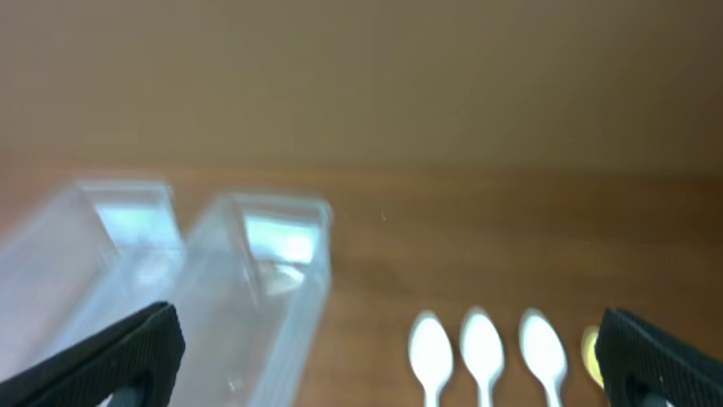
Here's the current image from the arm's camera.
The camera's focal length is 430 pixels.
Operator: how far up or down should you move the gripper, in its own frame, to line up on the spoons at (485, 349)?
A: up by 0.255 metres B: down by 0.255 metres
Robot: B
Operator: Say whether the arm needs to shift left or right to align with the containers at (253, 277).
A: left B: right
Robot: A
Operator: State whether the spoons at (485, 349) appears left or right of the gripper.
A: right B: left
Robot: A
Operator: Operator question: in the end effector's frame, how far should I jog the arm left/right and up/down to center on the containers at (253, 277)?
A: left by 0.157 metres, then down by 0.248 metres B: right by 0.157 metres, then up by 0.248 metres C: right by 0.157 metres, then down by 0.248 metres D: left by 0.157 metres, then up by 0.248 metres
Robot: A
